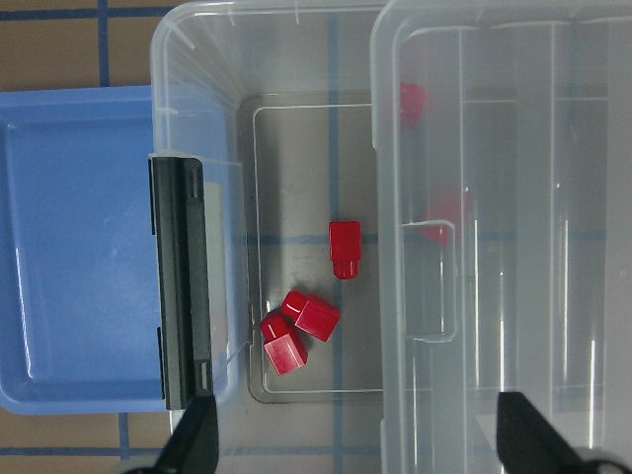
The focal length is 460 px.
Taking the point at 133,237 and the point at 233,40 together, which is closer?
the point at 233,40

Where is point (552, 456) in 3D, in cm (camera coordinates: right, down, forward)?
(5.6, 5.2, 11.0)

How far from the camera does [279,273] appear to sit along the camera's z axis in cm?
48.8

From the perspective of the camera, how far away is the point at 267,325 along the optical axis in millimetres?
467

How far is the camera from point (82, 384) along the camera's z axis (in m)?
0.50

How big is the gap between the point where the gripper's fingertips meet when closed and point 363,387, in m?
0.35

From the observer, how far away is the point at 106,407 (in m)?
0.49

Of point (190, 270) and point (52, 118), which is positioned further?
point (52, 118)

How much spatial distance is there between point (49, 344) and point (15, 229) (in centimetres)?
12.9

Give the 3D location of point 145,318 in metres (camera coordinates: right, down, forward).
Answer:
(-0.187, 0.086, 0.495)

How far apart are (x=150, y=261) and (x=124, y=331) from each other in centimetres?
8.3

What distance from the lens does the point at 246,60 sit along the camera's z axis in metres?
0.39

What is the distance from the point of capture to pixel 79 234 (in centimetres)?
48.9

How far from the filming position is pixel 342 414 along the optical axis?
50.0 centimetres

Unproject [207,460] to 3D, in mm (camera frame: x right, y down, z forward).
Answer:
(-32, 65, 134)

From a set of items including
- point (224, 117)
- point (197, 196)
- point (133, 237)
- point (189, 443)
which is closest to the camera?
point (189, 443)

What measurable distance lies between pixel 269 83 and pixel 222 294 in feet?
0.69

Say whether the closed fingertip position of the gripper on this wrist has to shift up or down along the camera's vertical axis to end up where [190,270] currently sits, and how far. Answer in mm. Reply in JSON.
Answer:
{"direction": "up", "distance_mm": 36}

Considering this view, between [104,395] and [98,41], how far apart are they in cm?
37.3

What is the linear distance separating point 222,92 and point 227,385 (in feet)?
0.90

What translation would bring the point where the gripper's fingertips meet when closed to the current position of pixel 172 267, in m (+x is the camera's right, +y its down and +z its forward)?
(-0.113, -0.038, 0.155)

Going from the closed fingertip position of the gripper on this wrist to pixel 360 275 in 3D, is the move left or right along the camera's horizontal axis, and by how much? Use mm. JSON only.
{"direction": "right", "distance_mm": 33}

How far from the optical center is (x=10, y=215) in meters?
0.48

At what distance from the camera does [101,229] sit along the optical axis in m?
0.49

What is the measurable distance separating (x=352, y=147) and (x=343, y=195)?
0.05 meters

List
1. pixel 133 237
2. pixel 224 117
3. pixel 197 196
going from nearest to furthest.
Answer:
pixel 197 196, pixel 224 117, pixel 133 237

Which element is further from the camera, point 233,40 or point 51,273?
point 51,273
